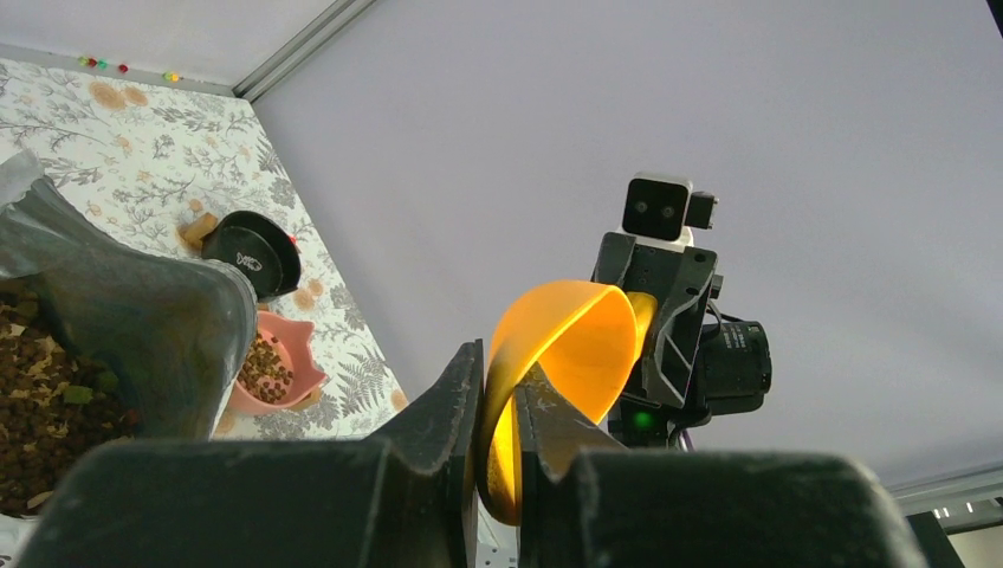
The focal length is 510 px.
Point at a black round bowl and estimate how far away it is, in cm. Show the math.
Pixel: (248, 243)
Edges: (218, 225), (297, 285)
Apparent size = sqrt((297 - 218)**2 + (285 - 225)**2) = 99 px
Real size ~ 12.6 cm
Depth = focal length * real size / apparent size = 510 * 12.6 / 99 = 64.9 cm
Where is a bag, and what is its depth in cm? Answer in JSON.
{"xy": [148, 314], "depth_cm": 33.4}
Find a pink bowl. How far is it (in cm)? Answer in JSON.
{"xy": [293, 331], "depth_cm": 67.5}
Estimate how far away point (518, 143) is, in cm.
79.4
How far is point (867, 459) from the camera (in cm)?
75.6
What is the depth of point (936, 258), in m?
0.678
